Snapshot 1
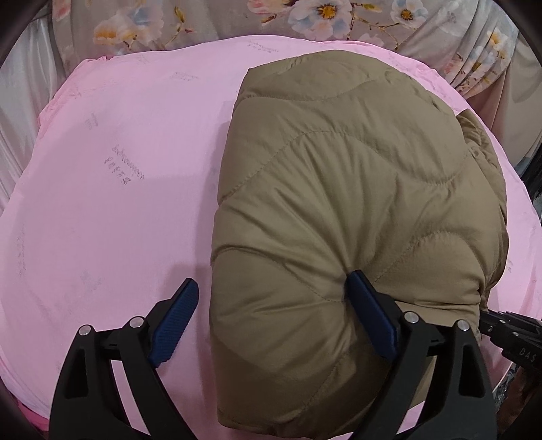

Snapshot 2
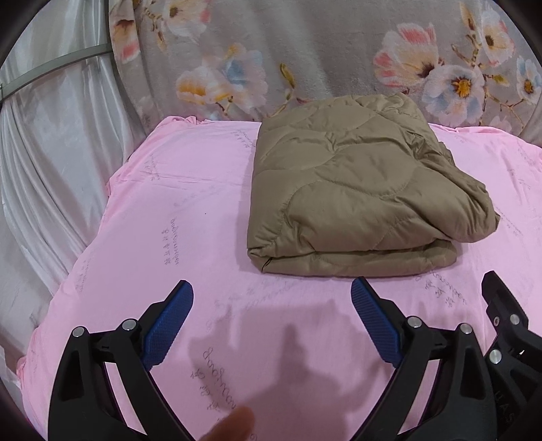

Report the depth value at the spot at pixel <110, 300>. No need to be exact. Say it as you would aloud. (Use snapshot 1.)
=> Thirteen centimetres
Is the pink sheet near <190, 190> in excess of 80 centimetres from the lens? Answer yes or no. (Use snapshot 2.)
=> No
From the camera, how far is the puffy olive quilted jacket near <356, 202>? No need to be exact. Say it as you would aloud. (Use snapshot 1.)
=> Ten centimetres
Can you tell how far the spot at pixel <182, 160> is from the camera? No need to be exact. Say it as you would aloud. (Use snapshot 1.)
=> Twenty-two centimetres
